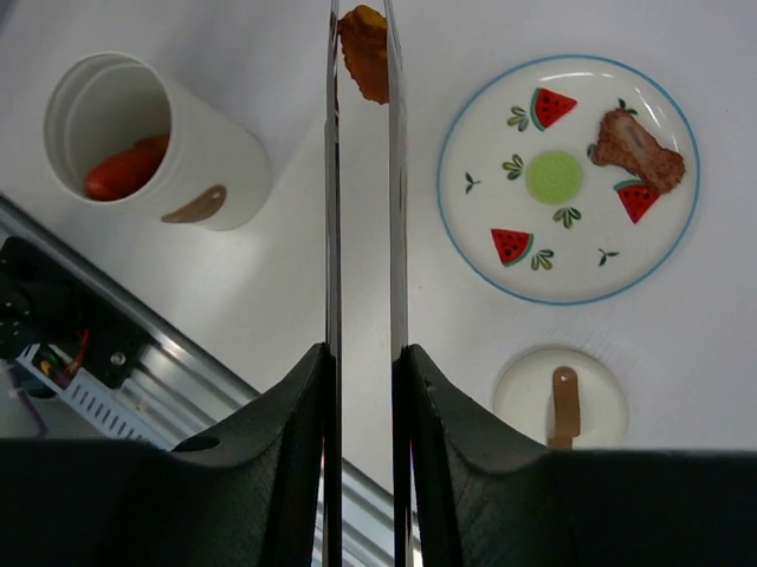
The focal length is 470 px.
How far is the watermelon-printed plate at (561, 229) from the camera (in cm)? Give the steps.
Physical span ≈ 20.5 cm
Edges: (438, 180), (698, 180)
Span in pixels = 698 - 438 = 260 px
Depth = focal length · physical span / span in pixels = 470 · 20.5 / 260 = 37.1 cm
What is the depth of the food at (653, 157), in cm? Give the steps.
Physical span ≈ 7.3 cm
Edges: (599, 131), (684, 172)
Span in pixels = √((684 - 599)² + (172 - 131)²) = 94 px
Depth = focal length · physical span / span in pixels = 470 · 7.3 / 94 = 36.5 cm
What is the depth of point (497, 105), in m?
0.396
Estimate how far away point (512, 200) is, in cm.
39.7
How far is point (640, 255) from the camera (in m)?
0.376
